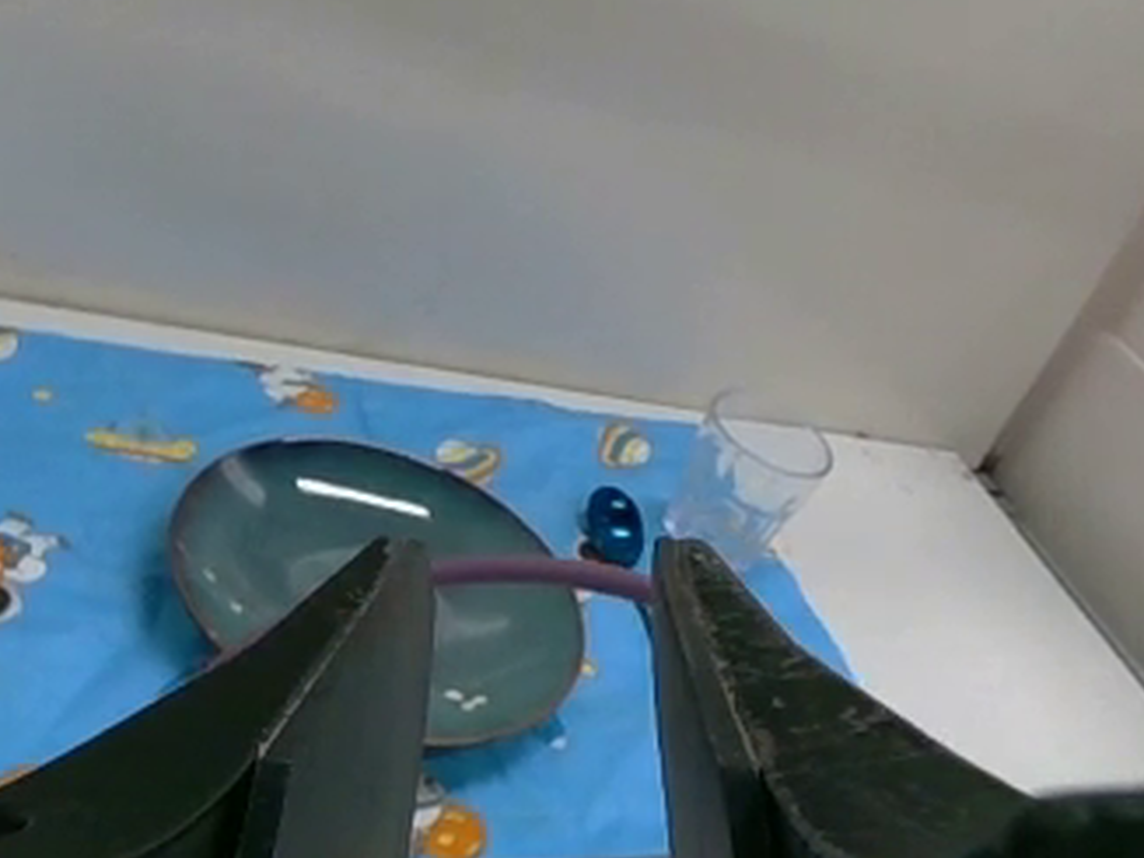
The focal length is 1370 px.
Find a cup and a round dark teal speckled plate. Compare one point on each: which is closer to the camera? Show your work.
Cup: at (753, 471), depth ≈ 85.0 cm
Round dark teal speckled plate: at (278, 513), depth ≈ 70.7 cm
Comparison: 70.7 < 85.0
Closer: round dark teal speckled plate
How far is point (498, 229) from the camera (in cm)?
86.9
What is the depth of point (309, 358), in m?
0.857
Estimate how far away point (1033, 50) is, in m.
0.932
